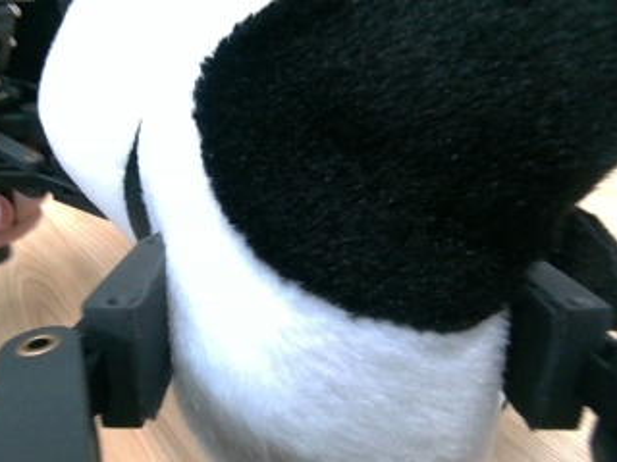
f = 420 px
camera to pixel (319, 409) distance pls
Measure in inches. Maybe 3.2 inches.
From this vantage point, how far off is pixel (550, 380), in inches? Roughly 2.8 inches.
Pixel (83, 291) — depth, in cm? Roughly 31.9 centimeters.
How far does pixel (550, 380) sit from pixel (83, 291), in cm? Just about 33.0 centimeters.
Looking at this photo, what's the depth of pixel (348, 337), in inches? Around 3.1 inches.
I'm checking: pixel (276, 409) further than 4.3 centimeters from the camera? yes
